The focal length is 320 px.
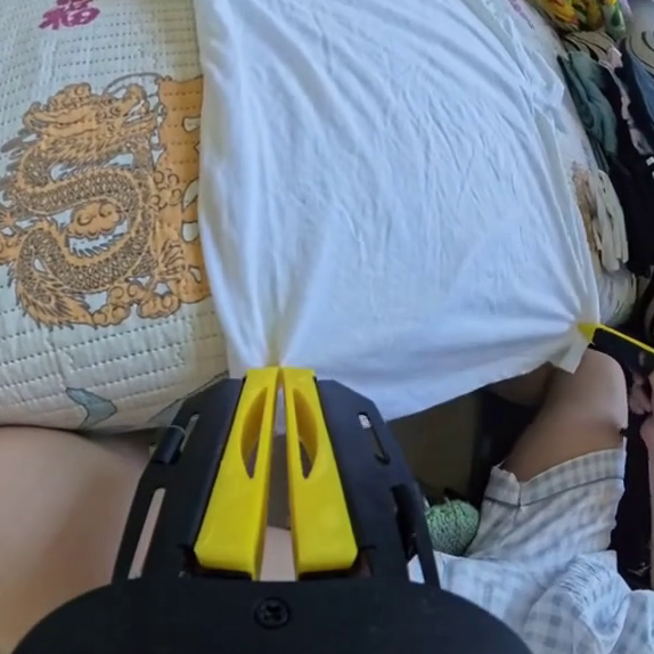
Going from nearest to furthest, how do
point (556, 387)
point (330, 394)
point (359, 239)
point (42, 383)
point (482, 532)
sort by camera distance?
point (330, 394)
point (42, 383)
point (359, 239)
point (482, 532)
point (556, 387)

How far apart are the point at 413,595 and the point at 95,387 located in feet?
0.61

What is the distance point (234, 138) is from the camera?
0.17m

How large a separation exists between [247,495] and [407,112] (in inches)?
12.01

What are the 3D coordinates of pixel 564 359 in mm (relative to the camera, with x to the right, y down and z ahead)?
(342, 36, 393)

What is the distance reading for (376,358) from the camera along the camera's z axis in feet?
0.77

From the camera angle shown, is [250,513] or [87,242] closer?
[250,513]

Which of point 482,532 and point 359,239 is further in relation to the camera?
point 482,532

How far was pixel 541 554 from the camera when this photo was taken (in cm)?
22.2

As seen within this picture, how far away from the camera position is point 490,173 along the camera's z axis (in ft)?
0.97

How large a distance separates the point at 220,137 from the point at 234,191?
0.125 ft

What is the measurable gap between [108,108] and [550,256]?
466 mm

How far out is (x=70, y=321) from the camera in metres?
0.14

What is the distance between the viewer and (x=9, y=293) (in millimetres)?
116

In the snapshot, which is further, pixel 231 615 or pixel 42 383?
pixel 42 383

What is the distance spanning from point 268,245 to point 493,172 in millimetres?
267

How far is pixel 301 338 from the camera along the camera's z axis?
199mm

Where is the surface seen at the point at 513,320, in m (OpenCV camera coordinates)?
(0.202, -0.011, 0.320)

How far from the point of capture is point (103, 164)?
0.14 metres

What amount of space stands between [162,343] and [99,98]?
0.544 feet

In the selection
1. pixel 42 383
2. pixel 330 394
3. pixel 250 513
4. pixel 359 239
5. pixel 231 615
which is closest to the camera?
pixel 231 615

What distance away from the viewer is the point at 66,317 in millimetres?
134

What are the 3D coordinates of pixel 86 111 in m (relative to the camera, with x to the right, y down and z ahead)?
(-0.140, -0.140, 0.136)
